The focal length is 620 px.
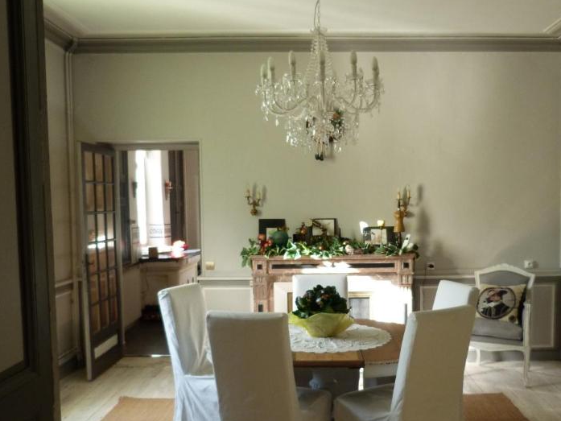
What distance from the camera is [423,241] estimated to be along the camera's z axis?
17.3 feet

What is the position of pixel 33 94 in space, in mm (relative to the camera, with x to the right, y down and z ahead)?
(-591, -276, 1561)

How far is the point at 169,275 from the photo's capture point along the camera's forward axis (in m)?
7.20

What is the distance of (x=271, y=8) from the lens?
4.52 m

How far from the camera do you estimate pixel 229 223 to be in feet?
17.8

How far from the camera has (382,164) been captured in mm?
5304

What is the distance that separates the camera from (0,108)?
4.71ft

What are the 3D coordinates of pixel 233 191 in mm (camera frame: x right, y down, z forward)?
(-398, -163, 5407)

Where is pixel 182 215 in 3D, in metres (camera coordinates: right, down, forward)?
(-1.36, 0.08, 8.78)

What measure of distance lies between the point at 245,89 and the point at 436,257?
2188 mm

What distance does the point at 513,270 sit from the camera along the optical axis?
492 centimetres

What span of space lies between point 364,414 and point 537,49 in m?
3.77

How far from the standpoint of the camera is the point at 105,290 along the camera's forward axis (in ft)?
17.7

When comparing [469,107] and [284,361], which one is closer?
[284,361]

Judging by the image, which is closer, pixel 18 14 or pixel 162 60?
pixel 18 14

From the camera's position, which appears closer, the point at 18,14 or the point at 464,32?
the point at 18,14

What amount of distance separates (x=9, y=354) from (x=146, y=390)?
135 inches

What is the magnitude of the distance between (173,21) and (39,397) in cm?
388

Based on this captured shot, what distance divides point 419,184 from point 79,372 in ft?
10.7

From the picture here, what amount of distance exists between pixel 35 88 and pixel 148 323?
5.78 m

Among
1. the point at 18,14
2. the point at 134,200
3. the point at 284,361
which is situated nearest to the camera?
the point at 18,14

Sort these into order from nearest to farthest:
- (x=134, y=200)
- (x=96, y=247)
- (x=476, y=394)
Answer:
(x=476, y=394) → (x=96, y=247) → (x=134, y=200)

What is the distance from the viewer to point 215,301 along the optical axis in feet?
17.8
